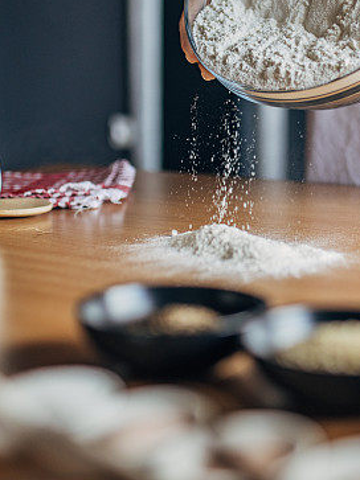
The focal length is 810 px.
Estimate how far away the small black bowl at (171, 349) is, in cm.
35.8
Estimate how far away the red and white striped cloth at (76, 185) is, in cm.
98.6
